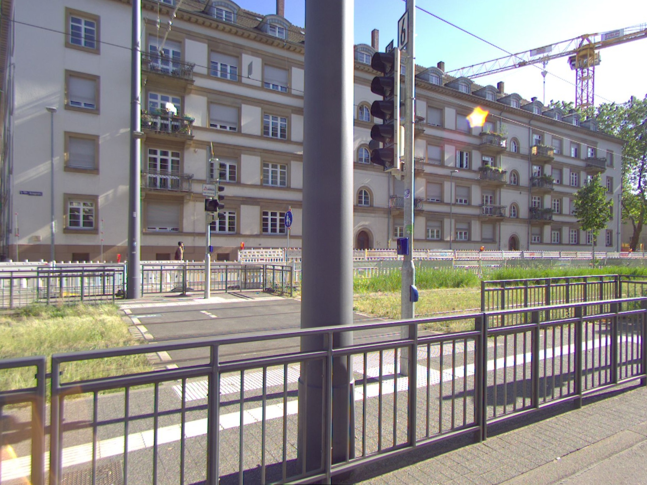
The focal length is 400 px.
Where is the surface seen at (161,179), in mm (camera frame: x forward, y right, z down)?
(23658, -9784, -3655)

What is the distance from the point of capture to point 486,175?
37505mm

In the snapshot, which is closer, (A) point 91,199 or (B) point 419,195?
(A) point 91,199

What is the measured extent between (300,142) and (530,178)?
46016mm

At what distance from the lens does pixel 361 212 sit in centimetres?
3088

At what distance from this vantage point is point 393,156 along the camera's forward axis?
4.89 m

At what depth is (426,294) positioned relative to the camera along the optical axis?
13.3 metres

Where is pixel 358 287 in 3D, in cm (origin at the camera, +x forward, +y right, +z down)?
(1363, 117, 149)

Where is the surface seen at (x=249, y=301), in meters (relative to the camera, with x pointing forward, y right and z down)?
(10.76, -2.01, 1.55)

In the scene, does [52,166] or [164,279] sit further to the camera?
[52,166]

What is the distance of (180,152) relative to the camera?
2377 centimetres

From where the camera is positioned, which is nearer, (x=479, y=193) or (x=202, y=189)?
(x=202, y=189)

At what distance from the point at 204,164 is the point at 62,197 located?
7924 millimetres

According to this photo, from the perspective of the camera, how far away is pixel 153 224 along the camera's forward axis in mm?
23138

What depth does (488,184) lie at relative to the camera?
3897cm

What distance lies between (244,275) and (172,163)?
1310 cm

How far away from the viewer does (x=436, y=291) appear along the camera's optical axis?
13829 mm

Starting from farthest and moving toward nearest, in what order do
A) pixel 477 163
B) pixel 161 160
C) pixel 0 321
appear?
1. pixel 477 163
2. pixel 161 160
3. pixel 0 321

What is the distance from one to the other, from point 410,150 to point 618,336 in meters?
5.38

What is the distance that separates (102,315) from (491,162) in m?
38.6

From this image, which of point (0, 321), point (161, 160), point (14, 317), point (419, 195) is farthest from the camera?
point (419, 195)

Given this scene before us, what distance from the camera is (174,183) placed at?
79.1ft

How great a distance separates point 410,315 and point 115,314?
21.1 ft
